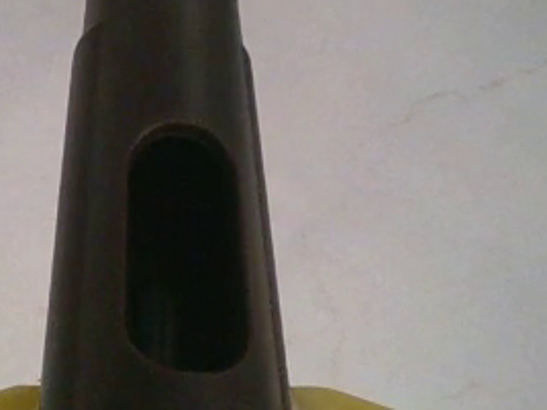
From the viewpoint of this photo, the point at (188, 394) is 74 mm away.
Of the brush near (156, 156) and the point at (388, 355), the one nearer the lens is the brush near (156, 156).
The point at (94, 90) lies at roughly 92 mm from the camera.
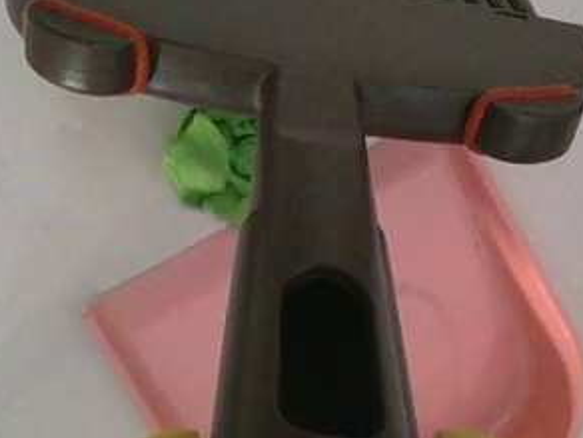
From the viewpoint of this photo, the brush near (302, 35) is 169 mm away.
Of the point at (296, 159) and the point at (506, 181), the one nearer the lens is the point at (296, 159).
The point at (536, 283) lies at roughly 292 mm from the camera.
